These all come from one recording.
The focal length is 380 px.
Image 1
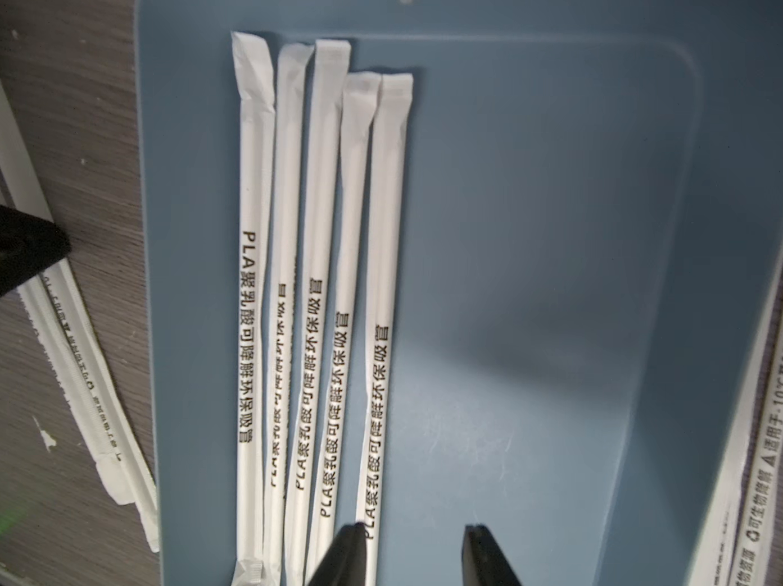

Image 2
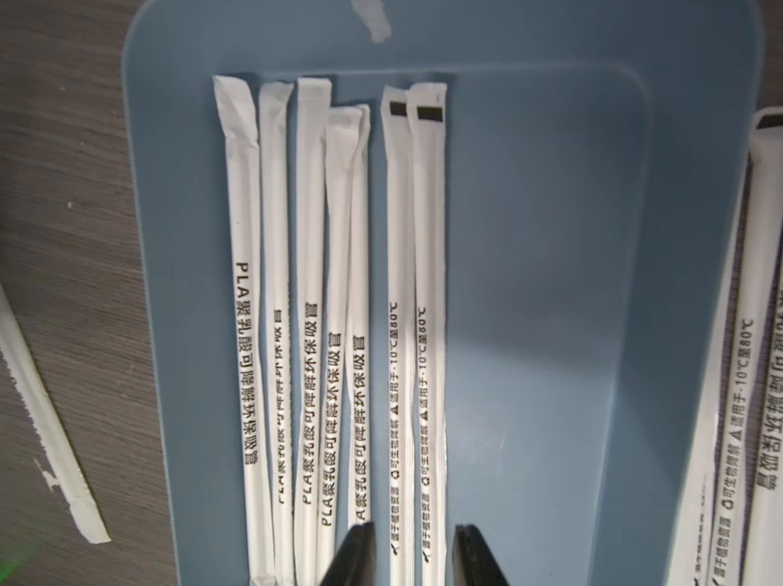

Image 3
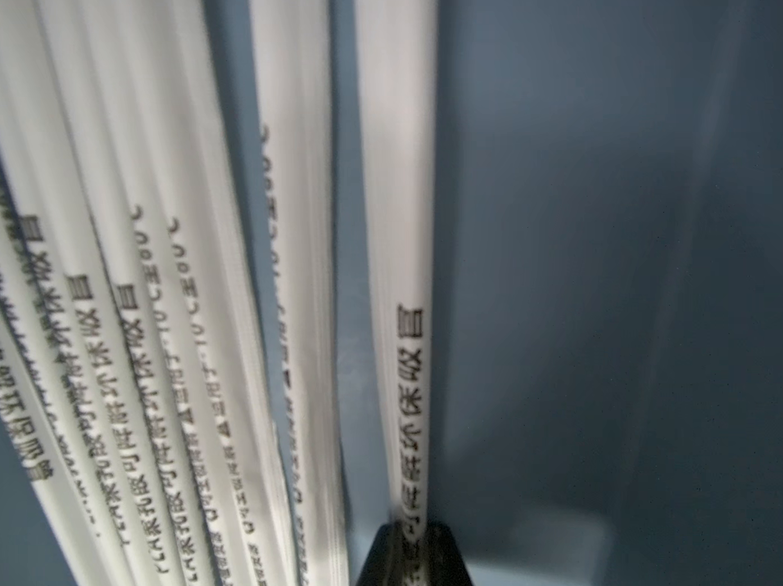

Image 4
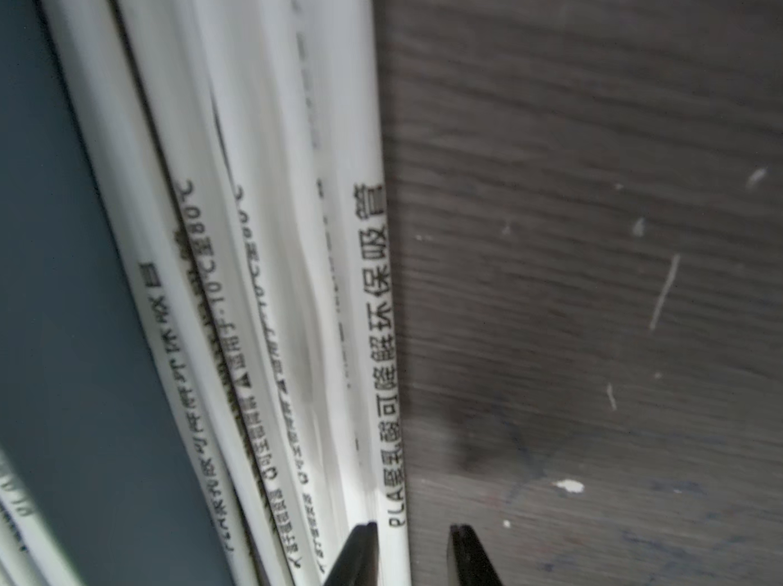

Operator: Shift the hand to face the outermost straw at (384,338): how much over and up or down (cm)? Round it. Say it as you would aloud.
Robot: one centimetre to the left, then five centimetres up
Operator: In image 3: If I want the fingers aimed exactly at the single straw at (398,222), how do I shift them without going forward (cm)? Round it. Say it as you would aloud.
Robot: one centimetre to the left, then seven centimetres up
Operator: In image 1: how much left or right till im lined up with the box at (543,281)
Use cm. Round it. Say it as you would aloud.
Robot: four centimetres to the right
